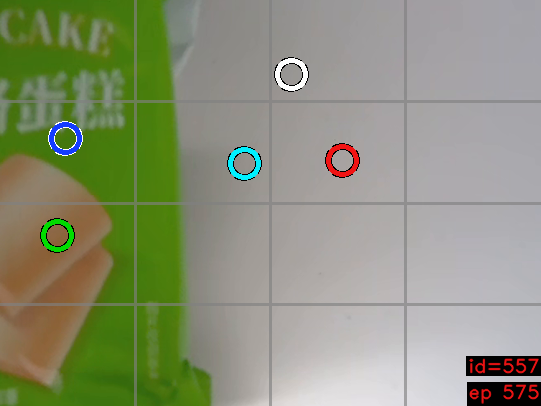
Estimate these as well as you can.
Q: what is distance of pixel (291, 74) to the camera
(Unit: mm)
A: Approximately 103 millimeters
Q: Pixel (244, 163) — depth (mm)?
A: Approximately 104 millimeters
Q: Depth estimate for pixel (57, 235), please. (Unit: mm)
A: Approximately 71 millimeters
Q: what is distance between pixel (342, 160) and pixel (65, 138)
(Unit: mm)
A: Approximately 54 millimeters
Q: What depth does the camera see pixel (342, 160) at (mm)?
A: Approximately 108 millimeters
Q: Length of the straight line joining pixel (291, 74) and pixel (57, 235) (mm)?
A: Approximately 51 millimeters
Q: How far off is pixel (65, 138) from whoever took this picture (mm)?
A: Approximately 70 millimeters
